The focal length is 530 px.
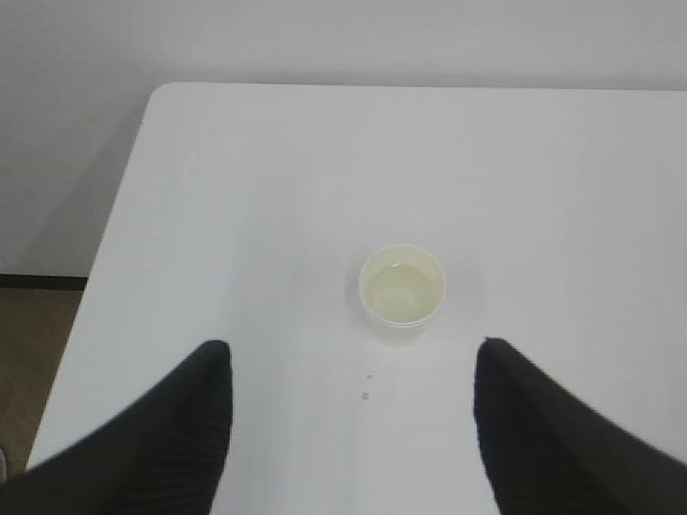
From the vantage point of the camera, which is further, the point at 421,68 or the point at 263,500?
the point at 421,68

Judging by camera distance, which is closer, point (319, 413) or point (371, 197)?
point (319, 413)

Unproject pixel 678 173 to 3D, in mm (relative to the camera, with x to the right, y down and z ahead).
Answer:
(371, -74, 589)

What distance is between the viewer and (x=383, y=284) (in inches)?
19.44

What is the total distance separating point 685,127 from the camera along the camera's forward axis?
622 millimetres

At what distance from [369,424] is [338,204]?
0.237 metres

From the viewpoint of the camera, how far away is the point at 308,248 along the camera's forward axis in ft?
1.835

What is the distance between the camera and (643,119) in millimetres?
630

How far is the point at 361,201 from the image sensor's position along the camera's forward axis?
1.929 feet

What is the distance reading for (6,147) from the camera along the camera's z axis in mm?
872

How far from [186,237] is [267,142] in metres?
0.154

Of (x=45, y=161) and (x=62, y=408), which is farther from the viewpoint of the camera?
(x=45, y=161)

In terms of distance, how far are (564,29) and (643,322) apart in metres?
0.328

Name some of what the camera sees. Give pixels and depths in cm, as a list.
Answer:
- cup (403, 293): 51.1 cm

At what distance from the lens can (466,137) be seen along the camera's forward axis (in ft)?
2.059

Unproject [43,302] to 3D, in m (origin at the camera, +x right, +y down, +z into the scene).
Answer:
(-0.810, 0.167, 1.439)

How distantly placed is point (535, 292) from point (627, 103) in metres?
0.291

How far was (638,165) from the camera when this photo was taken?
596 mm
